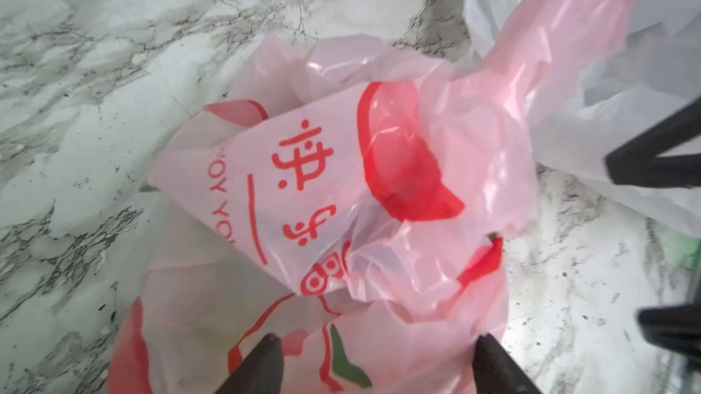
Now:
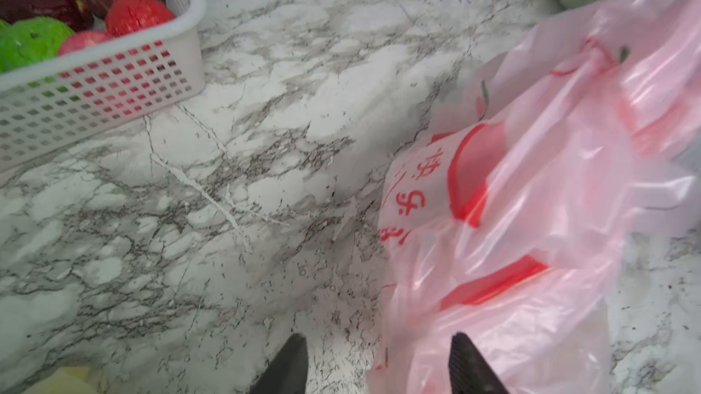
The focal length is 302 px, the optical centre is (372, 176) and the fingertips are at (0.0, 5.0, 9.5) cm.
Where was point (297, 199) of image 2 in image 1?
[46, 351]
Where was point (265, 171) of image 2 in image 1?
out of view
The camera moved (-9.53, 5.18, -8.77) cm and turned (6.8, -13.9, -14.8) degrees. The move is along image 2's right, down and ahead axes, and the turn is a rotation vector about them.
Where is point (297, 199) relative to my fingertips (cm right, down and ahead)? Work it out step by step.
Match in image 1: (46, 351)
Lens distortion: small
With the camera's turn undone = (46, 351) rotated by (-6.8, 13.9, 14.8) degrees = (132, 290)
Shift in x = 132 - 297 = -165 px
Pixels from centre = 132 - 372 = -240 px
Depth = (focal length * move right - pixels from centre * move ahead) / shift = (302 * (-9.53) - (-240) * (-8.77)) / (-165) = (-2878.06 - 2104.8) / (-165) = -4982.86 / (-165) = 30.2 cm
Right of the camera = (x - centre x) * depth / focal length = (297 - 372) * 30.2 / 302 = -7.5 cm
Down from the camera = (y - centre y) * depth / focal length = (199 - 176) * 30.2 / 302 = 2.3 cm
Offset = (right, down, depth) - fingertips = (-7.5, 2.3, 30.2) - (0.0, 5.0, 9.5) = (-7.5, -2.7, 20.7) cm
Would closing now pinch that exact spot? no
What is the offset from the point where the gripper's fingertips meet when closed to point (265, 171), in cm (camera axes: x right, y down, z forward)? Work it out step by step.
Match in image 1: out of view, so can't triangulate
Depth: about 31.4 cm
Right of the camera = (x - centre x) * depth / focal length = (265 - 372) * 31.4 / 302 = -11.1 cm
Down from the camera = (y - centre y) * depth / focal length = (171 - 176) * 31.4 / 302 = -0.5 cm
Offset = (right, down, depth) - fingertips = (-11.1, -0.5, 31.4) - (0.0, 5.0, 9.5) = (-11.1, -5.5, 21.9) cm
Would closing now pinch that exact spot? no
